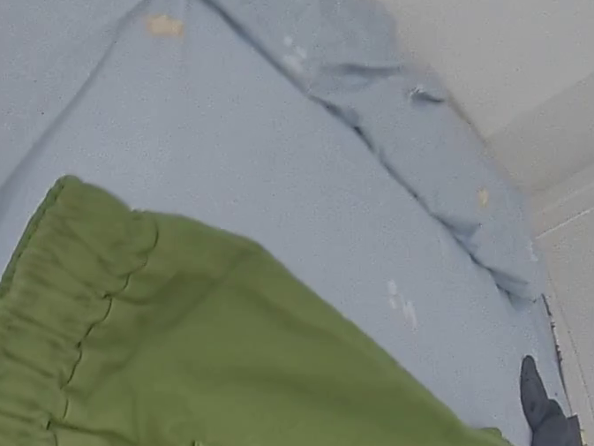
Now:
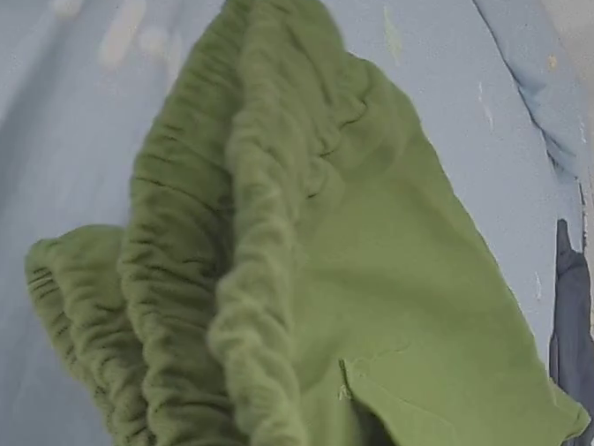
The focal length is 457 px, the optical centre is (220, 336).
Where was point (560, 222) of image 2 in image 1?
[527, 359]
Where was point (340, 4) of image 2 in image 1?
hidden
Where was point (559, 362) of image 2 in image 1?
out of view
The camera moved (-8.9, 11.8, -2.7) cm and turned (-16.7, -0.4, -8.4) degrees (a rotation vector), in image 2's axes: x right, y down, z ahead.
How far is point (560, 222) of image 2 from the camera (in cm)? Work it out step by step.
Match in image 1: (527, 359)
Lens distortion: too large to triangulate
Estimated depth ≈ 66.0 cm
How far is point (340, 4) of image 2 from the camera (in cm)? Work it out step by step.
Match in image 1: hidden, so can't triangulate
Estimated depth ≈ 21.5 cm
